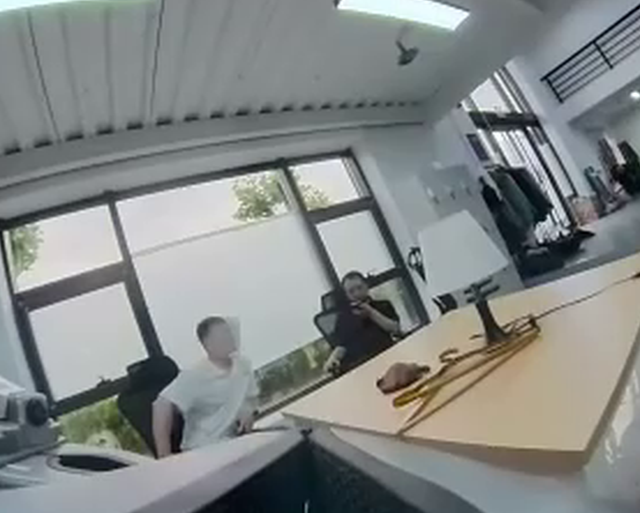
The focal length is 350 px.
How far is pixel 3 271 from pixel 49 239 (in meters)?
0.454

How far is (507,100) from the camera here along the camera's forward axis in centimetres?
649.7

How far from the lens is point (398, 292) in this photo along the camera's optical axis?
3.681 m

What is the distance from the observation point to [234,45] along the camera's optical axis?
2183 millimetres

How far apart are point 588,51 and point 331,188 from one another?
629.1 centimetres

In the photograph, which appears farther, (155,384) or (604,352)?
(155,384)

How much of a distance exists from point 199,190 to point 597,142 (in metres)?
8.605

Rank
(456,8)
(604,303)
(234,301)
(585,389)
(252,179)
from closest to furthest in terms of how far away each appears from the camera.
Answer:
1. (585,389)
2. (604,303)
3. (456,8)
4. (234,301)
5. (252,179)

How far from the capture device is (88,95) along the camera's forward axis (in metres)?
1.969

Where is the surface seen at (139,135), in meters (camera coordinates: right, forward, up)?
(-1.433, 2.521, 0.974)

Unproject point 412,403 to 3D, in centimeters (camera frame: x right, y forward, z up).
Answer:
(20.7, 73.2, -32.6)

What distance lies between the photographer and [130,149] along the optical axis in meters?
2.461

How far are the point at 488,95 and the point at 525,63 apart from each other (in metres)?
1.623

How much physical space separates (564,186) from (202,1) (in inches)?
286.77

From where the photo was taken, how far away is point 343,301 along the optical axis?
283.2cm

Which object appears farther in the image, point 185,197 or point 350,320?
point 185,197

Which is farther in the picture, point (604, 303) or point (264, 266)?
point (264, 266)

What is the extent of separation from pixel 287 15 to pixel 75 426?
3.267m

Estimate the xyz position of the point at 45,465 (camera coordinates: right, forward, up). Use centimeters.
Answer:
(-15.8, 15.2, -12.2)

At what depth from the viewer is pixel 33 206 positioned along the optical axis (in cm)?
230.6

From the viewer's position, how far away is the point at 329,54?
2700 mm

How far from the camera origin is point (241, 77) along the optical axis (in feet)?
8.342

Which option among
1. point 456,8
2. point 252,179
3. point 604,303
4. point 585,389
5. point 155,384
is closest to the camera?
point 585,389
